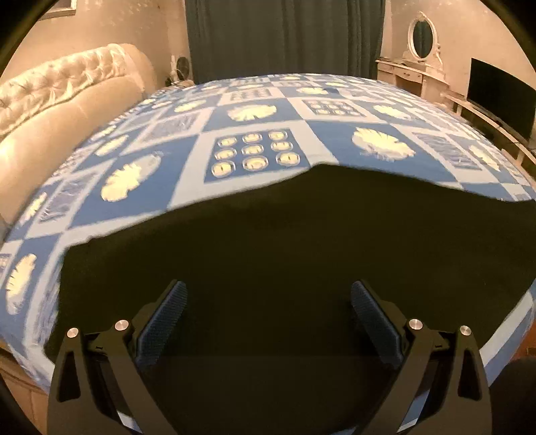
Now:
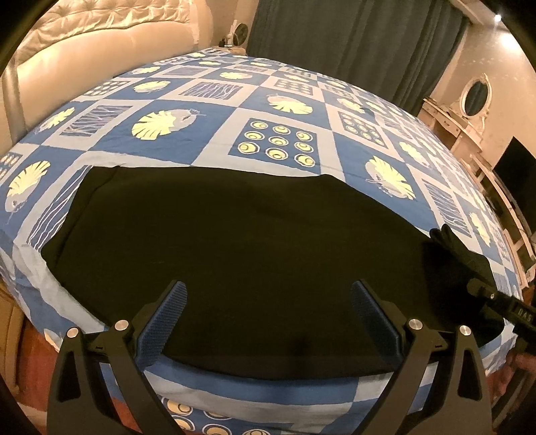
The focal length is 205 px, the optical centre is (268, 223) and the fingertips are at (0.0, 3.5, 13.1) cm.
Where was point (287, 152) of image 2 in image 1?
[266, 156]
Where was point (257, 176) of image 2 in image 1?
[241, 194]
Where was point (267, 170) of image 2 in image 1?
[251, 184]
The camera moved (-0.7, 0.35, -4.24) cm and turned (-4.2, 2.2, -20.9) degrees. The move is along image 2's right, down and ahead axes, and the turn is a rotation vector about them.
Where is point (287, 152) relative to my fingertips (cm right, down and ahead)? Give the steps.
Match in image 1: (266, 156)
Lens distortion: too large to triangulate
Depth by eye ≈ 32.5 cm
Right of the camera ≈ 3.2 cm
Down from the camera ≈ -11.8 cm
From the fingertips = (right, down, depth) - fingertips = (3.2, -11.8, 32.5) - (0.0, 3.5, 13.1) = (3.2, -15.3, 19.4) cm
Between the fingers? no
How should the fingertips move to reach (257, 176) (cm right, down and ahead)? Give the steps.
Match in image 1: (241, 194)
Lens distortion: small
Without the rotation = (241, 194) rotated by (4.2, -2.2, 20.9) degrees = (248, 169)
Parallax in x = 248 - 257 = -9 px, too small to triangulate
Depth by eye ≈ 23.7 cm
Right of the camera = (x - centre x) * depth / focal length = (257 - 268) * 23.7 / 205 = -1.3 cm
Down from the camera = (y - centre y) * depth / focal length = (176 - 223) * 23.7 / 205 = -5.4 cm
From the fingertips = (right, down, depth) - fingertips = (-1.3, -5.4, 23.7) - (0.0, 3.5, 13.1) = (-1.3, -8.9, 10.6) cm
Between the fingers? no
